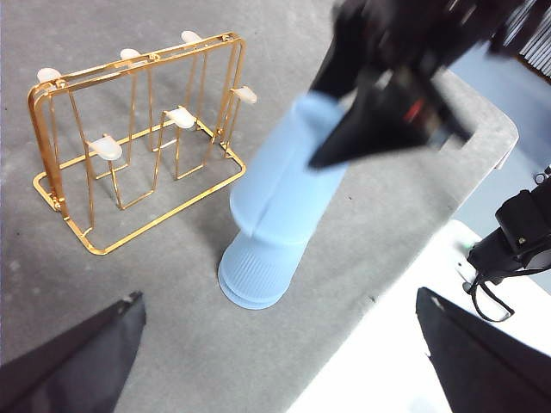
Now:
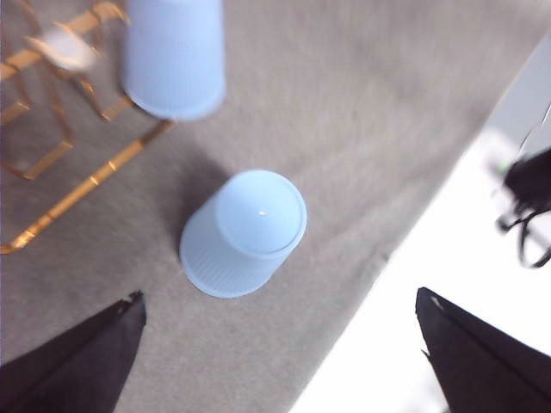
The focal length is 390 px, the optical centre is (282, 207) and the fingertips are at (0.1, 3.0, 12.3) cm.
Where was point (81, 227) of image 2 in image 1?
[152, 245]
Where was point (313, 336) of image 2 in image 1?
[314, 349]
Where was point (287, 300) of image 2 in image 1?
[295, 319]
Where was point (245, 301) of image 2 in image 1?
[262, 314]
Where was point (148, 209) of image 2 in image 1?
[199, 239]
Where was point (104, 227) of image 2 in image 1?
[168, 247]
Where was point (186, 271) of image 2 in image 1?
[221, 284]
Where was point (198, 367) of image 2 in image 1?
[223, 356]
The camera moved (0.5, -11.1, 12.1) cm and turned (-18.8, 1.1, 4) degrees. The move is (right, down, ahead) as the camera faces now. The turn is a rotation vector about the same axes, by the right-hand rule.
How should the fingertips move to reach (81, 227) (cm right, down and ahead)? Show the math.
Match in image 1: (152, 245)
Lens distortion: small
With the camera's turn undone = (152, 245) rotated by (18.8, -1.1, -4) degrees = (140, 125)
Parallax in y = 125 - 227 = -102 px
Pixels from centre = 125 - 207 = -82 px
Depth = (focal length * move down - pixels from centre * move ahead) / parallax = (390 * (-11.1) - (-82) * 12.1) / (-102) = (-4329 - (-992.2)) / (-102) = -3336.8 / (-102) = 32.7 cm
Right of the camera ~ -16.7 cm
Down from the camera ~ 1.7 cm
From the fingertips = (right, down, depth) - fingertips = (-16.7, 1.7, 32.7) - (0.1, 3.0, 12.3) = (-16.8, -1.3, 20.4) cm
Is that point where the fingertips would close? no
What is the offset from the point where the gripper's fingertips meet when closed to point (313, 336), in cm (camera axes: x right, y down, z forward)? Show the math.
Match in image 1: (314, 349)
Lens distortion: small
With the camera's turn undone = (314, 349) rotated by (18.8, -1.1, -4) degrees = (310, 213)
Parallax in y = 213 - 336 = -123 px
Pixels from centre = 213 - 207 = 6 px
Depth = (focal length * move down - pixels from centre * move ahead) / parallax = (390 * (-11.1) - 6 * 12.1) / (-123) = (-4329 - 72.6) / (-123) = -4401.6 / (-123) = 35.8 cm
Right of the camera = (x - centre x) * depth / focal length = (313 - 282) * 35.8 / 390 = 2.8 cm
Down from the camera = (y - centre y) * depth / focal length = (336 - 207) * 35.8 / 390 = 11.8 cm
From the fingertips = (right, down, depth) - fingertips = (2.8, 11.8, 35.8) - (0.1, 3.0, 12.3) = (2.7, 8.8, 23.5) cm
Is that point where the fingertips would close? no
